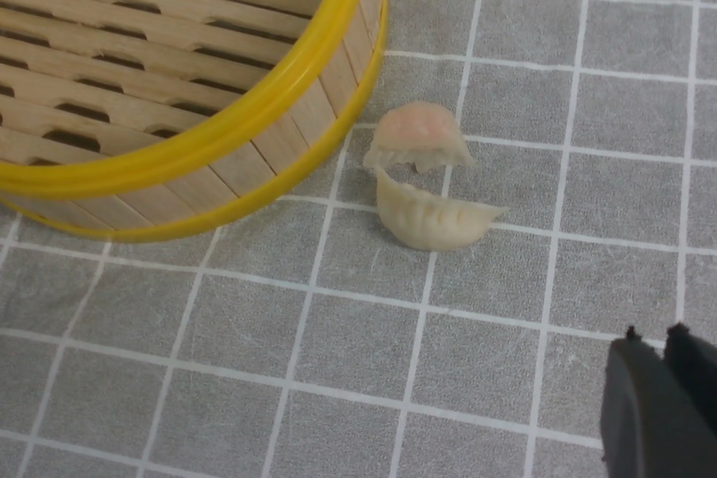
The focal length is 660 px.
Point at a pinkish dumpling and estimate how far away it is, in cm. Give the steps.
Location: (416, 137)
Edge pixels: (374, 132), (465, 141)
Span in the image = √((465 - 374)² + (141 - 132)²) = 91 px
Physical span ≈ 4.0 cm
Distance from the camera = focal length · physical span / span in the image = 660 · 4.0 / 91 = 29.0 cm
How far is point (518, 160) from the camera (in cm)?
28.9
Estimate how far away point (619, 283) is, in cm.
26.2
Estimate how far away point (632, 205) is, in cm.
27.3
